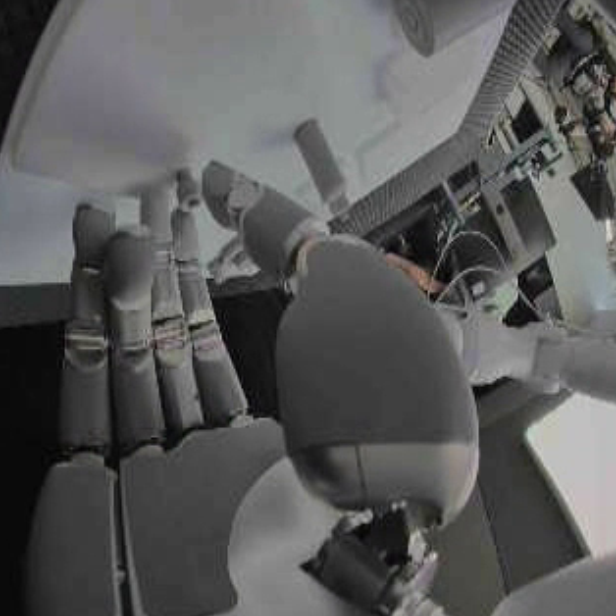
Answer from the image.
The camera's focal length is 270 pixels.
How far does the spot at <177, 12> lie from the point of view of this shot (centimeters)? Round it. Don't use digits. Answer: Five centimetres.
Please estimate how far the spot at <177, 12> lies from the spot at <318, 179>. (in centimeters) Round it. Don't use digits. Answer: Ten centimetres.
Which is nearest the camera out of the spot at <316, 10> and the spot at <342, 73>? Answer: The spot at <316, 10>.
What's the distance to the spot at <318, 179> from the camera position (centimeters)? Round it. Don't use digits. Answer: Fourteen centimetres.
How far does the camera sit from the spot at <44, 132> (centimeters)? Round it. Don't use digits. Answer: Five centimetres.
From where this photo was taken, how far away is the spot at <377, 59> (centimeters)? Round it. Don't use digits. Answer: Thirteen centimetres.
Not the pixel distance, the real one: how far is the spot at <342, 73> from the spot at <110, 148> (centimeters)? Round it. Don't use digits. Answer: Thirteen centimetres.
